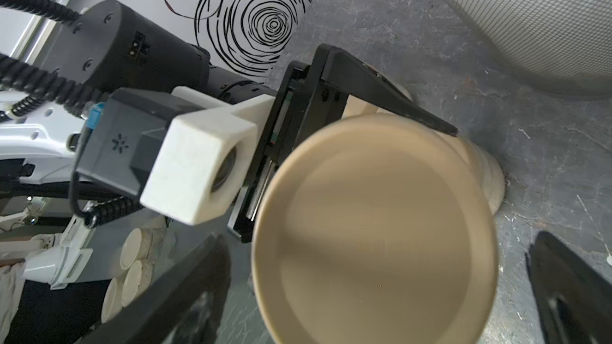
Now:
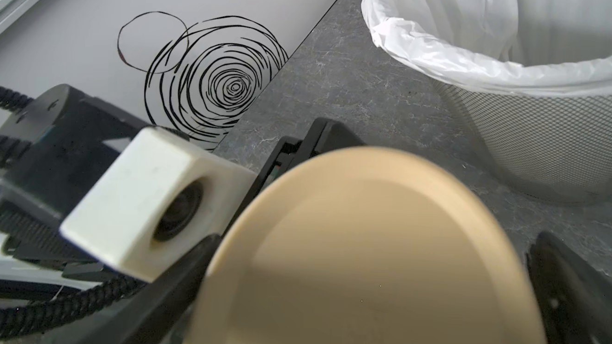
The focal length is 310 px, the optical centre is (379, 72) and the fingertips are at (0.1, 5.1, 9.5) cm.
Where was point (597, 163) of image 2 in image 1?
out of view
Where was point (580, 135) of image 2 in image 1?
[574, 12]
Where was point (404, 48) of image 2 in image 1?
out of view
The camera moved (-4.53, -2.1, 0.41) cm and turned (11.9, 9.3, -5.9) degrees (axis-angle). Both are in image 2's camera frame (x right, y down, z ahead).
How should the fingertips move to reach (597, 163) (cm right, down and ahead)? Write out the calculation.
Same point in image 1: out of view, so can't triangulate
Depth ≈ 24.5 cm
Right of the camera ≈ 17.3 cm
Down from the camera ≈ 6.7 cm
From the fingertips = (right, down, depth) - fingertips = (17.3, 6.7, 24.5) - (0.1, 5.1, 9.5) = (17.2, 1.6, 15.0) cm
Would the fingertips close on that exact spot? no
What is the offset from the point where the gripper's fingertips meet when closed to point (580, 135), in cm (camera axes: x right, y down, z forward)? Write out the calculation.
Same point in image 1: (574, 12)
Lens distortion: small
Corrected for the turn = (574, 12) rotated by (-11.9, -9.3, 5.9) degrees = (509, 95)
Parallax in x = 509 - 580 = -71 px
Pixels from centre = 509 - 379 = 130 px
Depth = (focal length · move right - pixels from centre · move ahead) / parallax = (310 · (-4.53) - 130 · 0.41) / (-71) = (-1404.3 - 53.3) / (-71) = -1457.6 / (-71) = 20.5 cm
Right of the camera ≈ 13.3 cm
Down from the camera ≈ 3.9 cm
From the fingertips = (right, down, depth) - fingertips = (13.3, 3.9, 20.5) - (0.1, 5.1, 9.5) = (13.2, -1.2, 11.0) cm
Would the fingertips close on that exact spot? no
